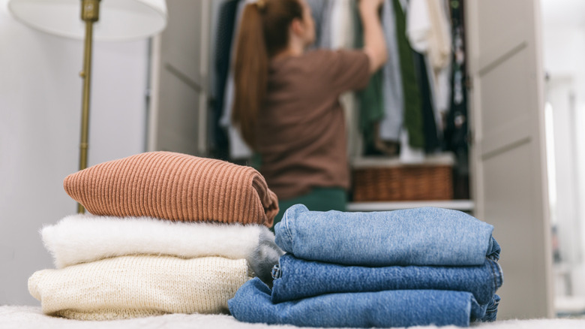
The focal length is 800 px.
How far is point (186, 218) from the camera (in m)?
1.183
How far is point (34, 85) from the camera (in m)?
1.827
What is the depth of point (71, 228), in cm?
118.7
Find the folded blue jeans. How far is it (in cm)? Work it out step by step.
Location: (379, 279)
Edge pixels: (274, 276), (501, 279)
Apparent span = sqrt((501 - 274)^2 + (279 - 276)^2) = 227 px
True span ≈ 29.6 cm
Distance from the camera = focal length * true span / apparent span = 800 * 29.6 / 227 = 104.3 cm
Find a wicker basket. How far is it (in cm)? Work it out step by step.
Location: (403, 179)
Edge pixels: (353, 182), (451, 178)
Apparent span = sqrt((451 - 353)^2 + (182 - 178)^2) = 98 px
True span ≈ 36.5 cm
Distance from the camera = focal length * true span / apparent span = 800 * 36.5 / 98 = 298.0 cm
